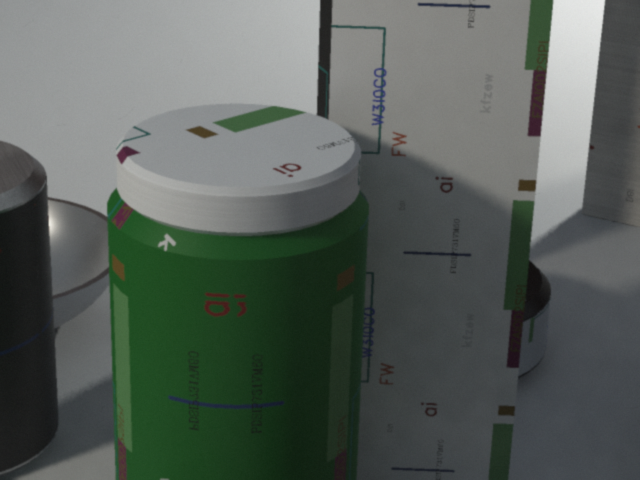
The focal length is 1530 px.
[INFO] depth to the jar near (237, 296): 435 mm
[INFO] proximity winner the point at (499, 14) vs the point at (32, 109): The point at (499, 14)
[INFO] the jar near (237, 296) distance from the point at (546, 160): 456 mm
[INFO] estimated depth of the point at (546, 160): 860 mm
